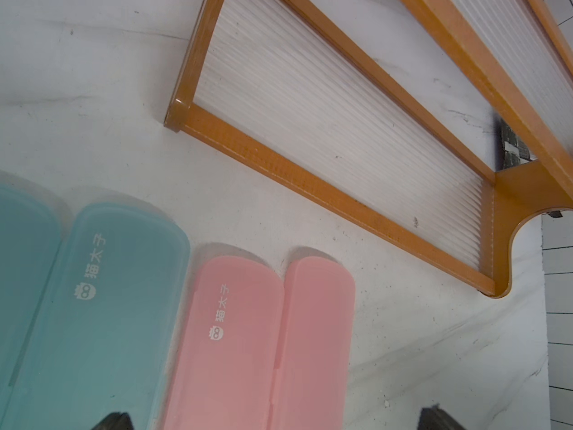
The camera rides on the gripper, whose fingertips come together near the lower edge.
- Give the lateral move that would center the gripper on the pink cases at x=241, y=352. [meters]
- 0.017m left, approximately.
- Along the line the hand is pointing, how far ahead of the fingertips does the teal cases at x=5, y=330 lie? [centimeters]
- 6.1cm forward.
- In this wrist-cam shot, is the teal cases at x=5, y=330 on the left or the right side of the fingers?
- The answer is left.
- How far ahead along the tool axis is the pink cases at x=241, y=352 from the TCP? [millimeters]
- 109mm forward.
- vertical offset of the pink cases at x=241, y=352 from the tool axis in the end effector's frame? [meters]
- It's 0.080m down in the gripper's frame.
